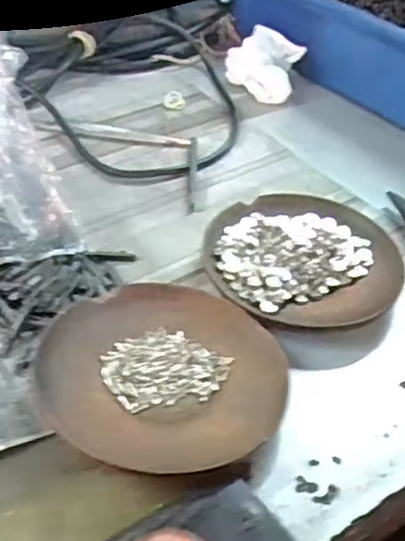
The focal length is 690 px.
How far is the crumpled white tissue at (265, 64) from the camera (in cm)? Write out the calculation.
Opposite edges: (226, 54), (292, 91)
Actual size ~ 6.3 cm
Size in the image = sqrt((292 - 226)**2 + (91 - 54)**2) = 76 px
Depth = focal length * actual size / size in the image = 690 * 6.3 / 76 = 57.2 cm
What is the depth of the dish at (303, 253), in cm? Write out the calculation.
Opposite edges: (202, 241), (404, 278)
Actual size ~ 12.1 cm
Size in the image = sqrt((404 - 202)**2 + (278 - 241)**2) = 205 px
Depth = focal length * actual size / size in the image = 690 * 12.1 / 205 = 40.7 cm
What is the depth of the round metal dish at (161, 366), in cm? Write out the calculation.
Opposite edges: (31, 381), (290, 383)
Actual size ~ 12.2 cm
Size in the image = sqrt((290 - 31)**2 + (383 - 381)**2) = 259 px
Depth = focal length * actual size / size in the image = 690 * 12.2 / 259 = 32.5 cm
